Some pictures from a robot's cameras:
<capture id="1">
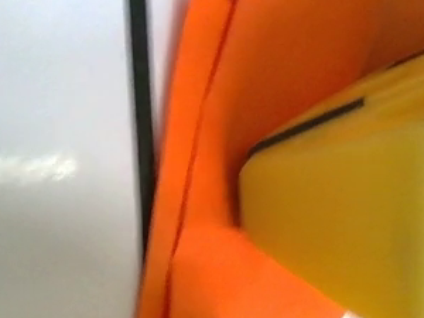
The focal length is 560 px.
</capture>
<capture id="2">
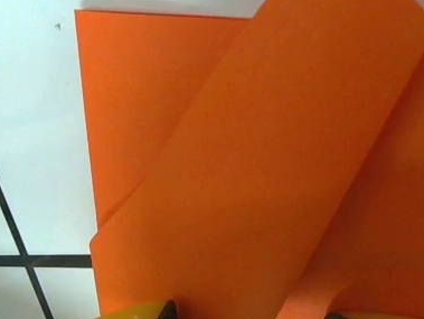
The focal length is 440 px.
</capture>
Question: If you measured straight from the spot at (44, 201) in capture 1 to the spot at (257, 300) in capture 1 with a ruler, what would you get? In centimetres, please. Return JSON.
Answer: {"value_cm": 4.4}

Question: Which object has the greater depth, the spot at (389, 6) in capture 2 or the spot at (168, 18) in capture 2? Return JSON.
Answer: {"value": "spot at (168, 18) in capture 2"}

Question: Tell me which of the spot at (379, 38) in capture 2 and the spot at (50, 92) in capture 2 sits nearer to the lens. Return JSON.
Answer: {"value": "spot at (379, 38) in capture 2"}

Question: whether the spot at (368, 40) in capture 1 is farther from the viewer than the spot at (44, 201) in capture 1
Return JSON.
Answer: {"value": true}

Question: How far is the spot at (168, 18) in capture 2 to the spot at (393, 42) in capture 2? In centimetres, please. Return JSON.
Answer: {"value_cm": 4.0}

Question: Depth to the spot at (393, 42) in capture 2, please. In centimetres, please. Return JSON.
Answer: {"value_cm": 6.1}

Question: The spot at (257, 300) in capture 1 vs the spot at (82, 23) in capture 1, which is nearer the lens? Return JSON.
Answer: {"value": "spot at (82, 23) in capture 1"}

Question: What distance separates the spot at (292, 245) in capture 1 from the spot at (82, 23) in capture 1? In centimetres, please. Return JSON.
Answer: {"value_cm": 4.4}

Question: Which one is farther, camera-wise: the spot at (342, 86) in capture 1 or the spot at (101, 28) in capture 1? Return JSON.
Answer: {"value": "spot at (342, 86) in capture 1"}

